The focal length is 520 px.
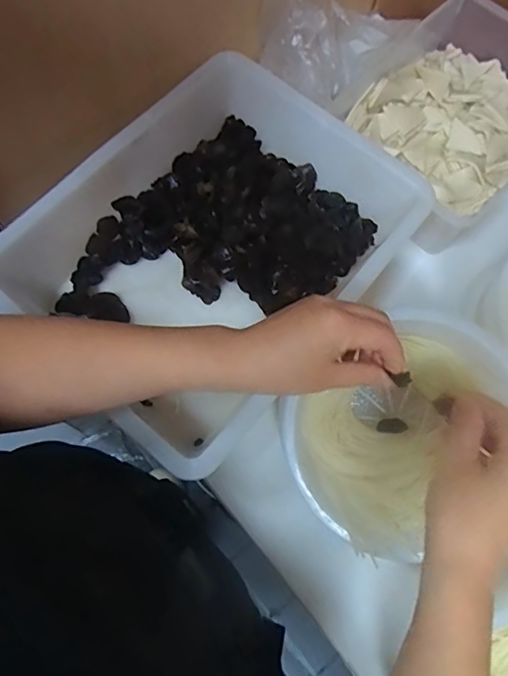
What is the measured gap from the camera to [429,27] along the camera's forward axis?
63.6 cm

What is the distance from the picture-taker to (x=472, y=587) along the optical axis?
29.8 centimetres

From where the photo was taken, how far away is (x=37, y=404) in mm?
323

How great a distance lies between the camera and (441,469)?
1.106 feet

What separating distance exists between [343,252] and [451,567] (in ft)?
1.081

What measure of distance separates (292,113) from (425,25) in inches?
9.18

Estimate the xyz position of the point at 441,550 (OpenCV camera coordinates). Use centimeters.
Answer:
(10.7, 12.2, 30.7)

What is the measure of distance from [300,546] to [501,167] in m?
0.468

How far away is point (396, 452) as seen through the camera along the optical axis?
0.443 meters

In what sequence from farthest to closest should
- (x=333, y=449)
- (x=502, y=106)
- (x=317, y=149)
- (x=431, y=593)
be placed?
1. (x=502, y=106)
2. (x=317, y=149)
3. (x=333, y=449)
4. (x=431, y=593)

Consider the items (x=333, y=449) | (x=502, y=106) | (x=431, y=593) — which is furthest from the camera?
(x=502, y=106)

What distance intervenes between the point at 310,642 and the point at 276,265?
95.1 centimetres

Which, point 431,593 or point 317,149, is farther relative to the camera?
point 317,149

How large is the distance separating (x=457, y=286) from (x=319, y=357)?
1.102 ft

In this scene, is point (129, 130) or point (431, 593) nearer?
point (431, 593)

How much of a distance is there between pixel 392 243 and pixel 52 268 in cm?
33.2

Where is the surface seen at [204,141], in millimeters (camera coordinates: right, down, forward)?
(-56, -221, 577)

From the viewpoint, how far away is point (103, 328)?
33.6 centimetres

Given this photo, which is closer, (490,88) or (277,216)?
(277,216)

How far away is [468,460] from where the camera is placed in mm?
334

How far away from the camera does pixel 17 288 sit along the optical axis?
489mm

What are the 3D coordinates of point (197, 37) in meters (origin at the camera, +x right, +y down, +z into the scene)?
(-0.059, -0.316, 0.535)

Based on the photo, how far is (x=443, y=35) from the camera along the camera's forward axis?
2.112 feet
